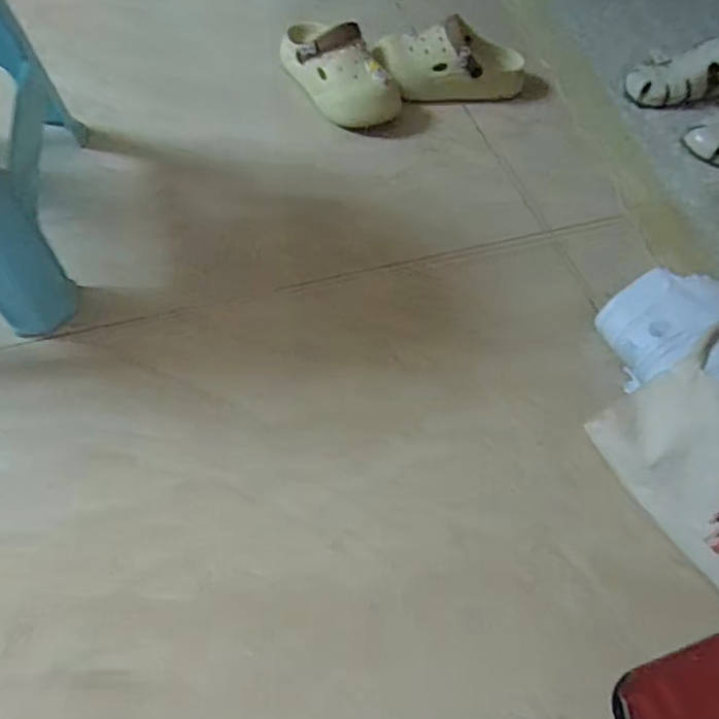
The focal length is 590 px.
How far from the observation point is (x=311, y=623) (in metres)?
0.550

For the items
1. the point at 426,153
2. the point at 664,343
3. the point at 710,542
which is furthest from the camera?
the point at 426,153

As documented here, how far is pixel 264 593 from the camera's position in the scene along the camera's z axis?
0.562 m

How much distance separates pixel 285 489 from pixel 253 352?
0.178 metres

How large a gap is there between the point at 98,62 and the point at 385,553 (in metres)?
0.871

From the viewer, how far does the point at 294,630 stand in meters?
0.548

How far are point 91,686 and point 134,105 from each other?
792mm

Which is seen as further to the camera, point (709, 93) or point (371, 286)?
point (709, 93)

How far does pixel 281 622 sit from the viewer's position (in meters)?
0.552

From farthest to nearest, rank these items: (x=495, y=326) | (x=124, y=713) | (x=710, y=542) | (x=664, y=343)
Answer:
(x=495, y=326) > (x=664, y=343) > (x=710, y=542) > (x=124, y=713)

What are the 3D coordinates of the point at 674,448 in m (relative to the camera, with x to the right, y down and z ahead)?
(0.320, 0.091, 0.601)

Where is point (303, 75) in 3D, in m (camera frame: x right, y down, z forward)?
(-0.086, -0.434, 0.905)

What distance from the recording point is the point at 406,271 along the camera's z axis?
2.469ft

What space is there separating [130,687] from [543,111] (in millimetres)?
956

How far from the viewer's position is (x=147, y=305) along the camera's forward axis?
0.721 meters

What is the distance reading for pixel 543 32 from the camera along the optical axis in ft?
3.401

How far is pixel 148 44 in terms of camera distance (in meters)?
0.992

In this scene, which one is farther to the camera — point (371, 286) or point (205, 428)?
point (371, 286)

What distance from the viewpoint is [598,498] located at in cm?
61.9

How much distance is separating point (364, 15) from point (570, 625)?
1085 mm

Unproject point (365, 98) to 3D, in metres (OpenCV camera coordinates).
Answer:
(0.008, -0.385, 0.872)

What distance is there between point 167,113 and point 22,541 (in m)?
0.667

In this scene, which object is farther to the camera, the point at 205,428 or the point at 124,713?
the point at 205,428
